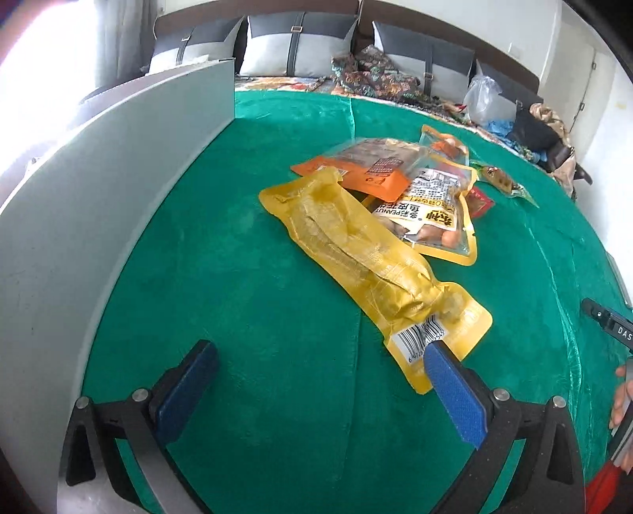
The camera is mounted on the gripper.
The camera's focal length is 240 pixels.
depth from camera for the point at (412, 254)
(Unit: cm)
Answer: About 13.2 centimetres
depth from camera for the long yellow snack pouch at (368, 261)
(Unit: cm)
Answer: About 13.2 centimetres
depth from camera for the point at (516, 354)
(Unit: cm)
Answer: About 11.8 centimetres
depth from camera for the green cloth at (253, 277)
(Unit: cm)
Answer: About 13.6 centimetres
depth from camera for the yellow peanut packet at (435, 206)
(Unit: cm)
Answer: About 15.3 centimetres
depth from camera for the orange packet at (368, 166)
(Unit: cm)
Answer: About 19.3 centimetres
